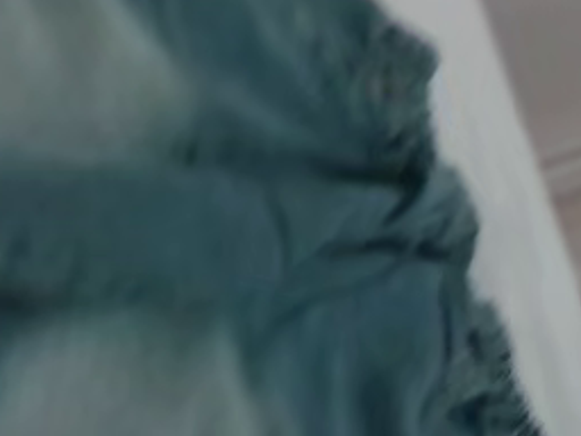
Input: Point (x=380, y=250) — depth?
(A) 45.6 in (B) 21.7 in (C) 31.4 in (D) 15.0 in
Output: B
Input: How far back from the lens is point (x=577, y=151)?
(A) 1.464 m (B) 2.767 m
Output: A
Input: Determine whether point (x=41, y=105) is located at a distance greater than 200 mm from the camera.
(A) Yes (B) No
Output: A
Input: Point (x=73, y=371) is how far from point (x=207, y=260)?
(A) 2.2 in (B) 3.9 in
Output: A
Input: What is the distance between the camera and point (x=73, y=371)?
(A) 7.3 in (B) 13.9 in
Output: B
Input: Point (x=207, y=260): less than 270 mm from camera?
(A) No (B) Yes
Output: A
